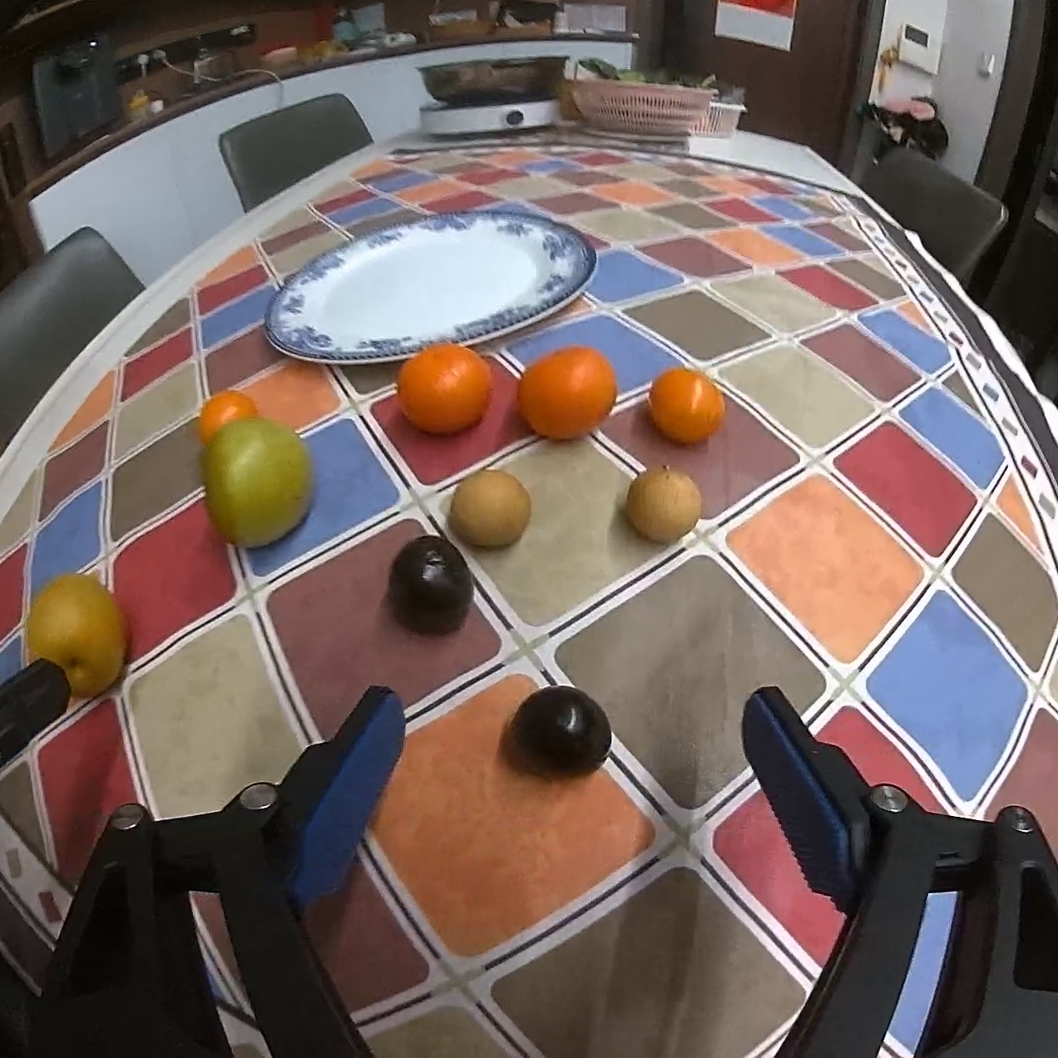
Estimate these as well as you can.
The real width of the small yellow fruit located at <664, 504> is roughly 2.6 cm.
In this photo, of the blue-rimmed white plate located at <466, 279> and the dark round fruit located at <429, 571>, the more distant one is the blue-rimmed white plate.
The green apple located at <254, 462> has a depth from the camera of 14.9 cm.
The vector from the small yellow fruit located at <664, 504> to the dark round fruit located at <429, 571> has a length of 7.9 cm.
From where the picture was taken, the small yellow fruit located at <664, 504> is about 16.8 cm away.
